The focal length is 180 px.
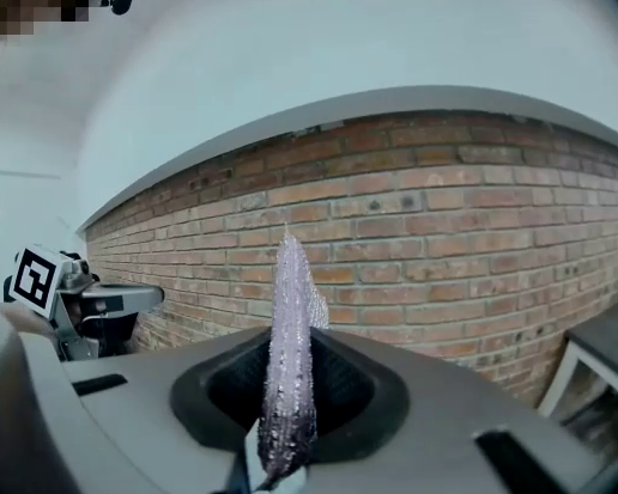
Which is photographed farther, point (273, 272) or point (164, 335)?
point (164, 335)

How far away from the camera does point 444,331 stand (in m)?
0.413

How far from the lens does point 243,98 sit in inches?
14.23

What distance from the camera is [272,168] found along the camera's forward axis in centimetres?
50.8

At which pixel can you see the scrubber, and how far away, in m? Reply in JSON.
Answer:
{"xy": [289, 358], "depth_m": 0.075}

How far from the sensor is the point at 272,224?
52.5cm

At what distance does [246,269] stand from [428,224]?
542 millimetres

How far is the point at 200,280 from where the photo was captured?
630mm

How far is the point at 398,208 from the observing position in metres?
0.429

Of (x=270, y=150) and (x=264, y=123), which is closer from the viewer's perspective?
(x=264, y=123)

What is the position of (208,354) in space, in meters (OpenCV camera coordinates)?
(-0.039, 0.043, 0.059)

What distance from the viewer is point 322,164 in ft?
1.535

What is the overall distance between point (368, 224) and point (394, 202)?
0.087 metres

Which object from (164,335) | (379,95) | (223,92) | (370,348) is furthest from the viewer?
(164,335)

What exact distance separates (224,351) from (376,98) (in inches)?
18.99

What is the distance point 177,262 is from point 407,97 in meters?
0.957

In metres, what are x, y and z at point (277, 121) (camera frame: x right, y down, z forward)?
(-0.073, -0.307, 0.379)

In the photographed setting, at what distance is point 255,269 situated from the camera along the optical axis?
553mm
